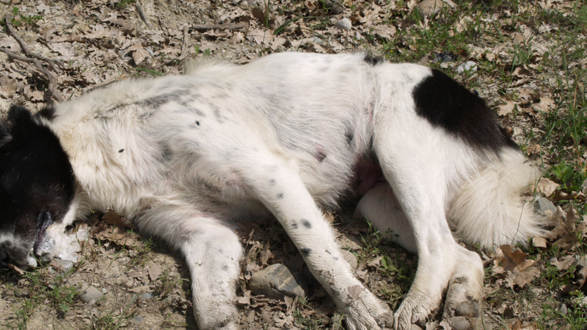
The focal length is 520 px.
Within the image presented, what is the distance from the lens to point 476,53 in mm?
5356

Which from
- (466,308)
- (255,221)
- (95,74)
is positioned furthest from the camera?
(95,74)

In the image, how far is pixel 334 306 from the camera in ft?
11.0

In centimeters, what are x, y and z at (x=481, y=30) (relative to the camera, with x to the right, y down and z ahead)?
(195, -140, 555)

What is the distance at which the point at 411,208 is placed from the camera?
3579 millimetres

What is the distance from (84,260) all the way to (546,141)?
3878 mm

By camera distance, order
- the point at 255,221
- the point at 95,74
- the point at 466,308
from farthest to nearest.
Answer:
the point at 95,74
the point at 255,221
the point at 466,308

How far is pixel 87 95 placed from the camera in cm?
400

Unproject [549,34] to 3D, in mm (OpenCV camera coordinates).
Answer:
(2651, -1350, 5586)

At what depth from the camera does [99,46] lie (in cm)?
517

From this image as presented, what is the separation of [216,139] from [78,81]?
2.05 m

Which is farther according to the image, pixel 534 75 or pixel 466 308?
pixel 534 75

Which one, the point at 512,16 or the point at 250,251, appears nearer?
the point at 250,251

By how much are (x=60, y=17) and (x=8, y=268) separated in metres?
2.94

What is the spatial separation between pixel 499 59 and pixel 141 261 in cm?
391

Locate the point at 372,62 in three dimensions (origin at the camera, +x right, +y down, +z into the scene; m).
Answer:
(0.63, -0.83, 4.24)

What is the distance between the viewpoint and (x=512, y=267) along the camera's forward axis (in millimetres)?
3605

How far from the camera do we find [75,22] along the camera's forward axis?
208 inches

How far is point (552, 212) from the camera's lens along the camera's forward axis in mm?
3874

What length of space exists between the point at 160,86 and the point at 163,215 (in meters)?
0.99

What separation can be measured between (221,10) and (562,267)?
13.5ft

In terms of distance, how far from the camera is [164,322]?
3296 millimetres
